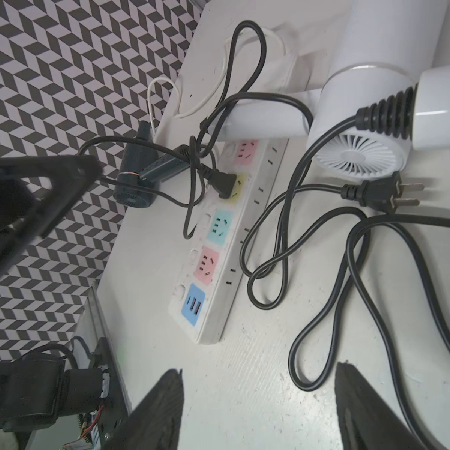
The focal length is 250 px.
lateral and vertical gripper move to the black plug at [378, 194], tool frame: right by 90 mm, up by 33 mm
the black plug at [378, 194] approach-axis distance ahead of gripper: 102 mm
